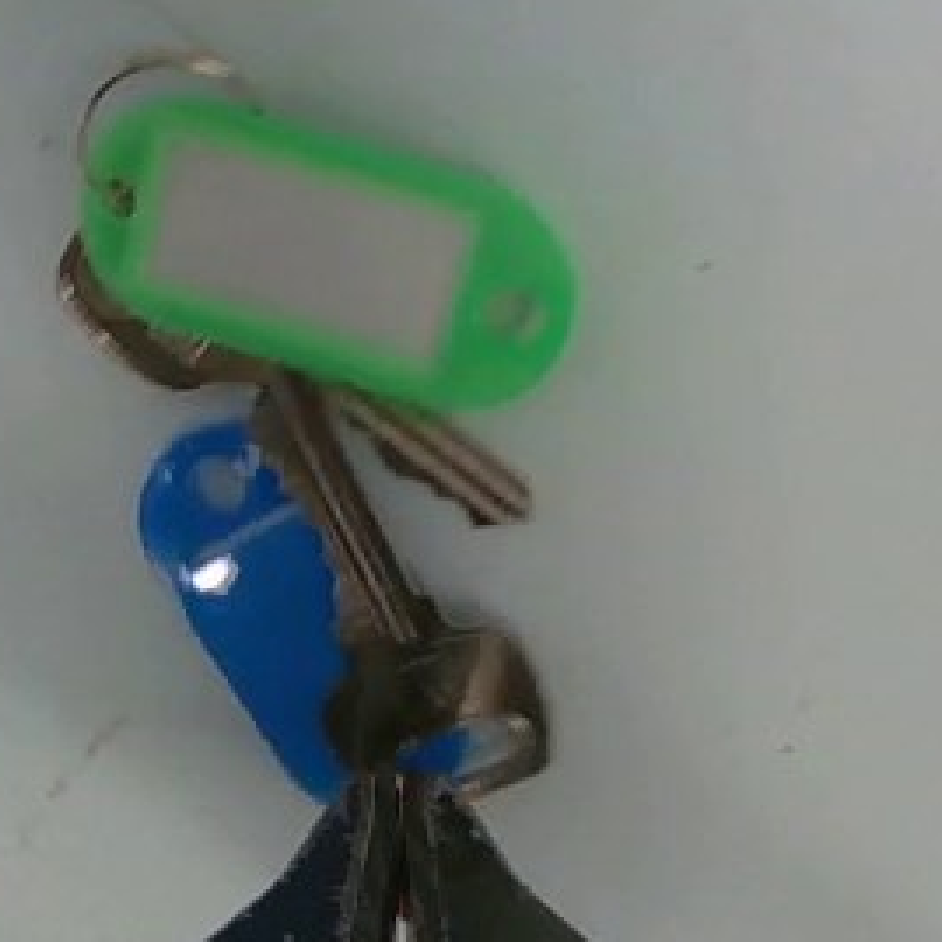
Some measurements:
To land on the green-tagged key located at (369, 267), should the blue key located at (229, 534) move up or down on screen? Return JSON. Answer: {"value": "up"}
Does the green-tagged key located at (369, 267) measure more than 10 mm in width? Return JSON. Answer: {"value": true}
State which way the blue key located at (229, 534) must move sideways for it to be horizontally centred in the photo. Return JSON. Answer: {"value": "right"}
